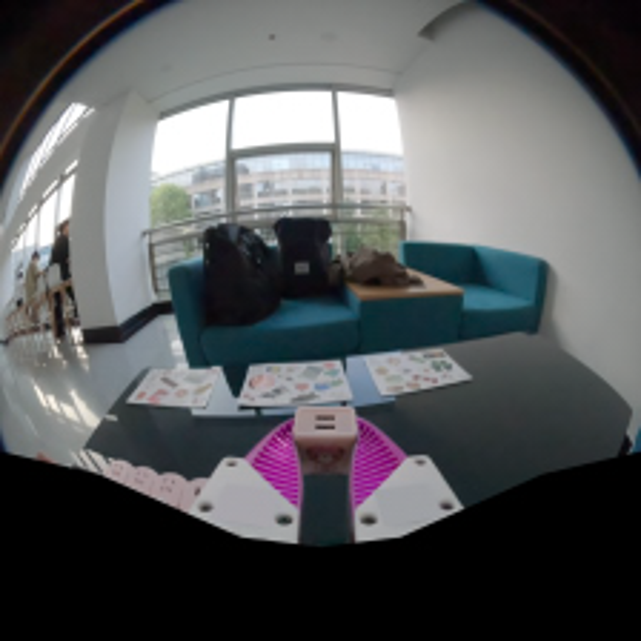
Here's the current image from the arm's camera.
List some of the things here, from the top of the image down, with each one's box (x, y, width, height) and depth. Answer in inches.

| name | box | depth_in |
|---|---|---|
| black backpack | [275, 217, 57, 81] | 48.8 |
| black backpack | [203, 223, 77, 103] | 33.5 |
| teal sofa | [401, 240, 146, 101] | 47.8 |
| brown bag | [341, 246, 80, 40] | 38.3 |
| teal sofa | [169, 258, 189, 111] | 35.2 |
| wooden side table | [343, 269, 121, 83] | 36.0 |
| white sticker sheet | [366, 349, 106, 46] | 19.9 |
| white sticker sheet | [238, 361, 114, 45] | 19.4 |
| white sticker sheet | [129, 366, 91, 43] | 18.2 |

